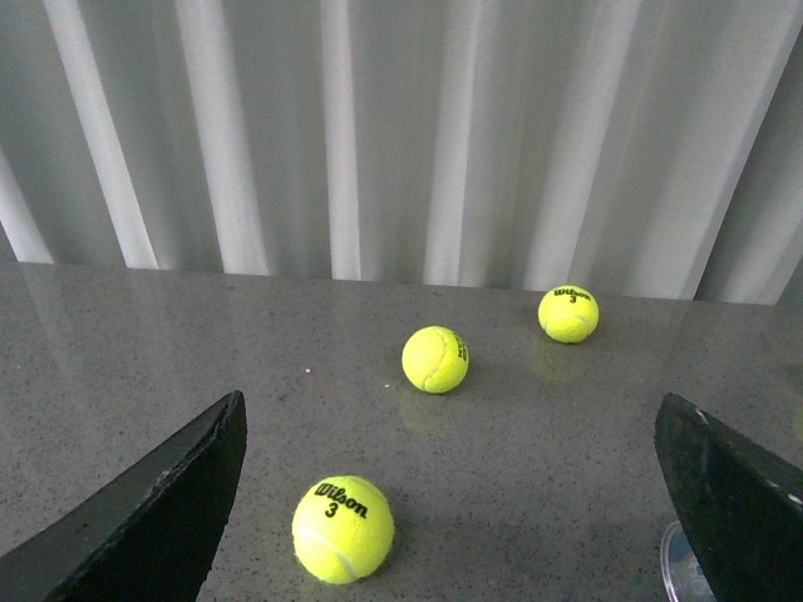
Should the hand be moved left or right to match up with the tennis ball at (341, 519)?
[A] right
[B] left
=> [B]
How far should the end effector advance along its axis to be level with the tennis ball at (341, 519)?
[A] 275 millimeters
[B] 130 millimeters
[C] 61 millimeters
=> [B]
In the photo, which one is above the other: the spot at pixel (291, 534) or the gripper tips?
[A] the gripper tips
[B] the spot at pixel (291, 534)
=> [A]
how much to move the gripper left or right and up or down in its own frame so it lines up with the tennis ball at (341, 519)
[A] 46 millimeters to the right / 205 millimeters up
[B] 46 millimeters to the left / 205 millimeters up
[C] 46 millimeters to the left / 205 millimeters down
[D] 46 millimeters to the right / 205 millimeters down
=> [C]
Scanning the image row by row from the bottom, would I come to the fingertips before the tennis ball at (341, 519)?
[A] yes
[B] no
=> [B]
